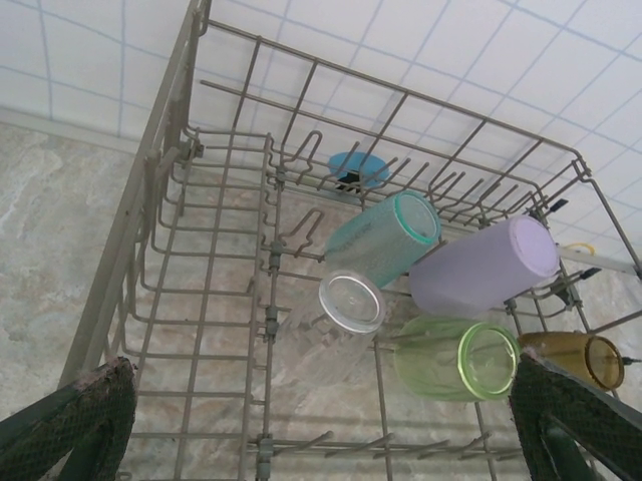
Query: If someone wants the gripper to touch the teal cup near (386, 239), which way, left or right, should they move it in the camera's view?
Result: right
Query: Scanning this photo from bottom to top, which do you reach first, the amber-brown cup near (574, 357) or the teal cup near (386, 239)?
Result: the amber-brown cup
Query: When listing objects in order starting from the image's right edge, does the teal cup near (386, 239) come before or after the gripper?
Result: before
